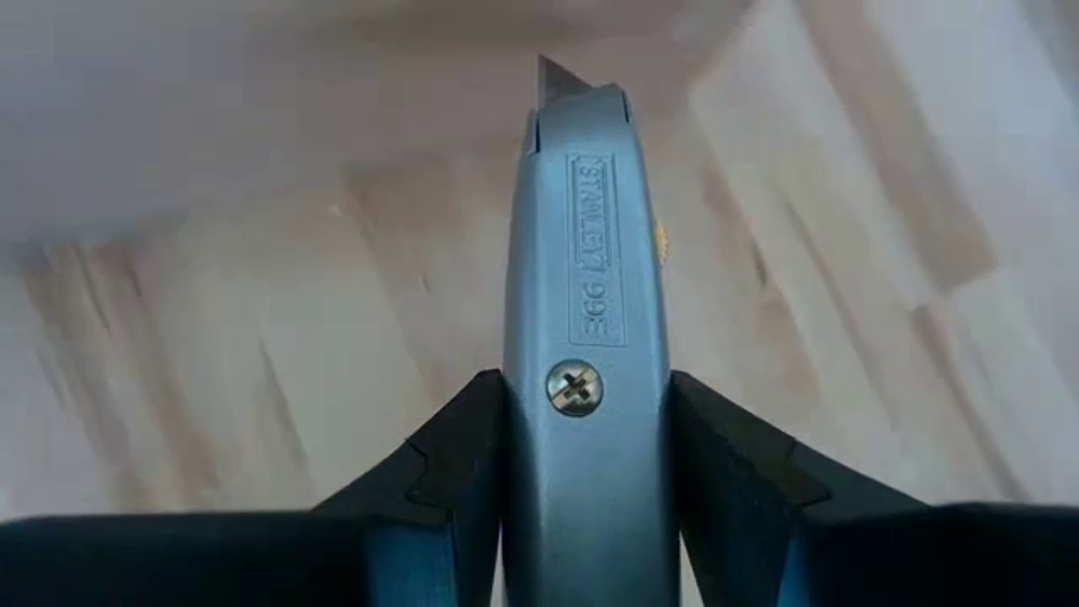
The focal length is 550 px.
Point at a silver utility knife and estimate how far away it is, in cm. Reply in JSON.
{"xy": [590, 538], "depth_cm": 8.0}
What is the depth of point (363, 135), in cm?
19.7
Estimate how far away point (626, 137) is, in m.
0.108
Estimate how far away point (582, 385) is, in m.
0.087
